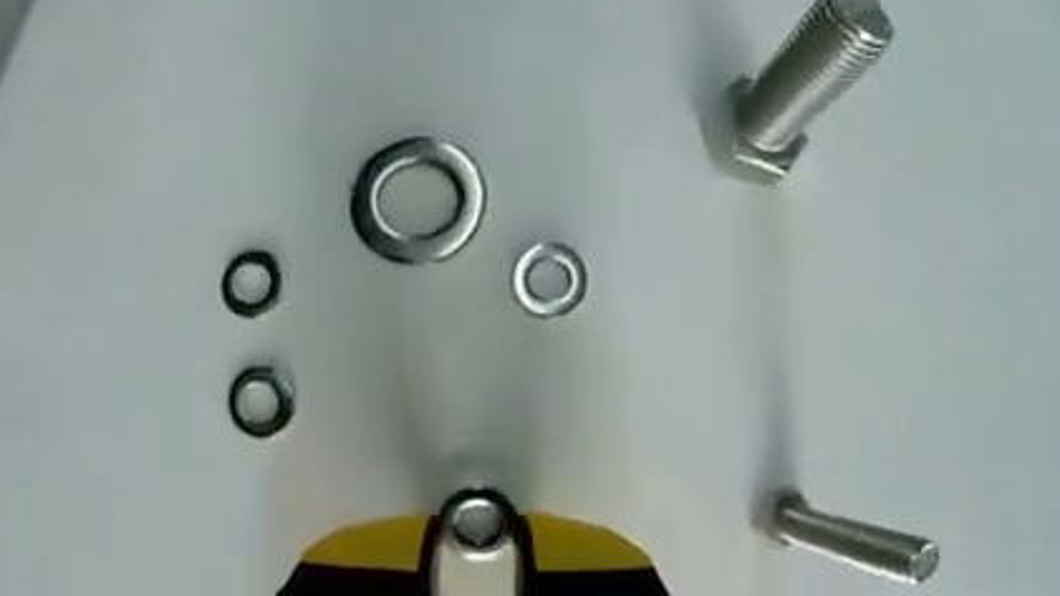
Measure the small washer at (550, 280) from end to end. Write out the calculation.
Physical size ≈ 1.9 cm
Edges: (550, 243), (550, 316)
Apparent size = 316 - 243 = 73 px
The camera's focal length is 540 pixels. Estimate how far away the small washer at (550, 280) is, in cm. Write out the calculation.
Depth = focal length * physical size / apparent size = 540 * 1.9 / 73 = 14.1 cm
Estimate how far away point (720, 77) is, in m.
0.15
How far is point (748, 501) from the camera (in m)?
0.12
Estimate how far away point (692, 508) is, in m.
0.12
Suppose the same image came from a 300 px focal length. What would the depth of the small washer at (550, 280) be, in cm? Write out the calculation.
Depth = focal length * physical size / apparent size = 300 * 1.9 / 73 = 7.8 cm
